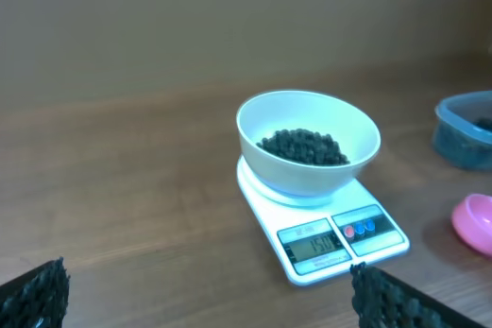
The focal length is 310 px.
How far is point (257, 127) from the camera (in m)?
0.424
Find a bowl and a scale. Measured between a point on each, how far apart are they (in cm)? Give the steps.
Bowl: at (288, 109), depth ≈ 43.6 cm
Scale: at (334, 232), depth ≈ 35.0 cm
Gap across the image ≈ 16.1 cm
Depth gap = 43.6 − 35.0 = 8.6 cm
Straight-line distance = √(gap across the image² + depth gap²) = √(16.1² + 8.6²) = 18.3 cm
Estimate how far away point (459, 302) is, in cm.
31.2
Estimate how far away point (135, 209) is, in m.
0.392
